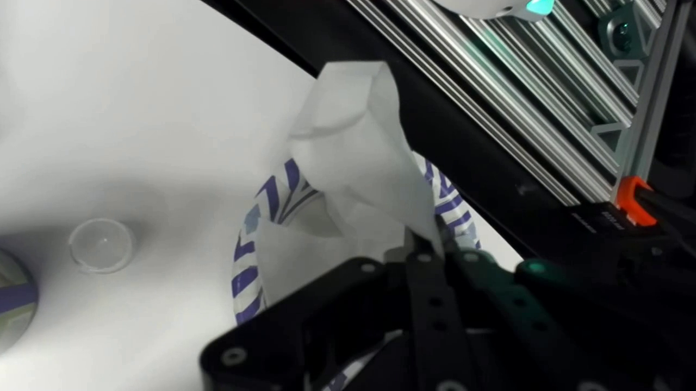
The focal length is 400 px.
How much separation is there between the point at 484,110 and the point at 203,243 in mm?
211

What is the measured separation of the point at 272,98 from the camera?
238mm

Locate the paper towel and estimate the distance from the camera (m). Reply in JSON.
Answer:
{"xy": [353, 158], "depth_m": 0.158}

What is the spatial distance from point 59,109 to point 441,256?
189 millimetres

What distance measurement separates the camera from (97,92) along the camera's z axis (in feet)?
0.650

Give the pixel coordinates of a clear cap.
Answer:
(102, 245)

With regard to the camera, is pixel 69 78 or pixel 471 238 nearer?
pixel 69 78

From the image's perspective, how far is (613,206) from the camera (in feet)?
0.997

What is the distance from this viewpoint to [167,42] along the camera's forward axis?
216mm

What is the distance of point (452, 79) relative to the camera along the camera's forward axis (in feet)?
0.914

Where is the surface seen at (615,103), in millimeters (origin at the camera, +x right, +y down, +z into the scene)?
(217, -77, 327)

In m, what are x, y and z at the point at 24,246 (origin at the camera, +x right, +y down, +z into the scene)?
(-0.145, 0.022, 0.177)

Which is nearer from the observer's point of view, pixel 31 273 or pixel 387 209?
pixel 387 209

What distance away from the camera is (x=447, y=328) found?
0.088 metres

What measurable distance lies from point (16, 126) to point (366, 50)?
7.82 inches

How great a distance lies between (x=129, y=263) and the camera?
192 millimetres

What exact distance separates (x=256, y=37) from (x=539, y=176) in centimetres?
23.5

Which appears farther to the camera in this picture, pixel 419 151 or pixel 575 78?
pixel 575 78

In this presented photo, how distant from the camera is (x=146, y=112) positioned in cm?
20.7
